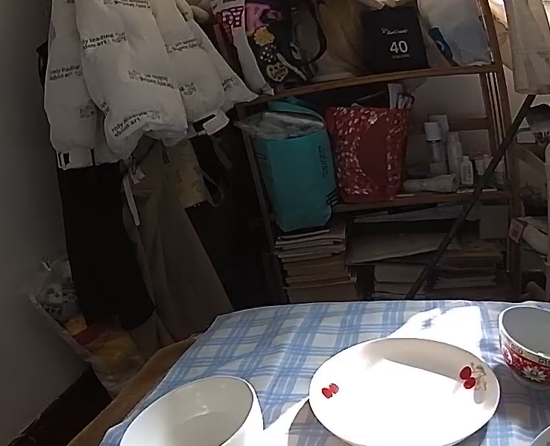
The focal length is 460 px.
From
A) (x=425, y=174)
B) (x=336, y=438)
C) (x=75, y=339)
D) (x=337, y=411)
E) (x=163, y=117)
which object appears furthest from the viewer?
(x=425, y=174)

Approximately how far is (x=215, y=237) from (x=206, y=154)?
0.249m

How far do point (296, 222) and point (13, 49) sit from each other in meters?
0.995

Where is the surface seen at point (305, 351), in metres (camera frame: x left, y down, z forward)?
(-0.039, 0.157, 0.556)

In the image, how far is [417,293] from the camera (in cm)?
121.7

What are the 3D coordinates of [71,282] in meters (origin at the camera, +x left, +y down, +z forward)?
(0.542, 0.145, 1.138)

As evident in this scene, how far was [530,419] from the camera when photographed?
0.358 metres

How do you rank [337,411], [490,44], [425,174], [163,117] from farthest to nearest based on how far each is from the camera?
[425,174], [490,44], [163,117], [337,411]

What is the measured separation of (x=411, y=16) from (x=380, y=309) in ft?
2.691

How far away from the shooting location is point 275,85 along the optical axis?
3.814ft

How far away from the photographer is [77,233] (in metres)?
1.098

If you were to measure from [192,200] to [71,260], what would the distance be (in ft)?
1.170

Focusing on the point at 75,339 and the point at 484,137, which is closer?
the point at 75,339

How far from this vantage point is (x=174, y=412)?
42.0 cm

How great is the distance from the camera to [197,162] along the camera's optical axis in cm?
126.1

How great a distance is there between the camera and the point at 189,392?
16.97 inches

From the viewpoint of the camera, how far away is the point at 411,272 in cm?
119.6

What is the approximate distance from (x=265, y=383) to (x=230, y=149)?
3.093ft

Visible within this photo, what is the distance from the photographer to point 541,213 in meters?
1.107

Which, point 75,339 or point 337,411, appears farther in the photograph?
point 75,339

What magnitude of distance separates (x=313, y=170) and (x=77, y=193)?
0.591m

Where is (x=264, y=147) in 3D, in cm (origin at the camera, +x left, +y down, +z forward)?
(2.2, -18.8, 112.8)

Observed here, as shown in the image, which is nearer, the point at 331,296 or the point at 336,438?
the point at 336,438
